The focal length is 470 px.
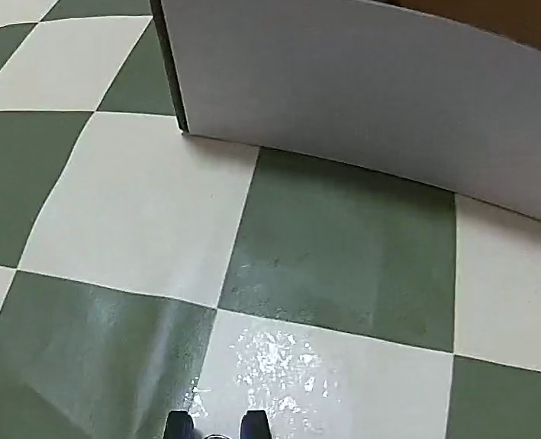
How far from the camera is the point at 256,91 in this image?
0.152 m

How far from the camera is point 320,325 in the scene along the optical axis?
13.7 centimetres

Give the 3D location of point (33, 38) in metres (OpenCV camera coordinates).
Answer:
(-0.129, -0.109, 0.230)

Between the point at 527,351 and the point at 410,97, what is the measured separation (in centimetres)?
8.8

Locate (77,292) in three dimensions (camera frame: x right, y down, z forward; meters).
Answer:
(-0.062, 0.022, 0.142)

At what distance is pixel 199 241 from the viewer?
0.502 feet

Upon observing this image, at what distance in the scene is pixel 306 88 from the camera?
0.477 feet

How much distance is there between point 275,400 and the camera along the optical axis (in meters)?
0.124

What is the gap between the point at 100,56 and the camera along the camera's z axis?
8.40 inches

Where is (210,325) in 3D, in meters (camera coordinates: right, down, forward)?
(-0.018, 0.032, 0.137)

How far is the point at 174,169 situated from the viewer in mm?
170

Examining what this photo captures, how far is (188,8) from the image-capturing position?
0.129 metres

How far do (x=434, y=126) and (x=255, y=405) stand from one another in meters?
0.102

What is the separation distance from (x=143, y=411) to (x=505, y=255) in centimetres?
13.1

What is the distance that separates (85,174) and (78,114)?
37mm

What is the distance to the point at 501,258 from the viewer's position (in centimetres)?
15.2

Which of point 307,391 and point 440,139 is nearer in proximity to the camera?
point 307,391

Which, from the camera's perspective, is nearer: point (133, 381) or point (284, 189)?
point (133, 381)

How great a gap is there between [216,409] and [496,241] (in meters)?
0.112

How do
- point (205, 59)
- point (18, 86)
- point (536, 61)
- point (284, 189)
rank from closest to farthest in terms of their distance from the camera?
point (536, 61)
point (205, 59)
point (284, 189)
point (18, 86)

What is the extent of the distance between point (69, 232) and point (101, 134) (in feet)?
0.157

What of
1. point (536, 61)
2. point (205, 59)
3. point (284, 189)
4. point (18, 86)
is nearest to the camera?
point (536, 61)

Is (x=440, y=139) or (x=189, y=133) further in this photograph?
(x=189, y=133)
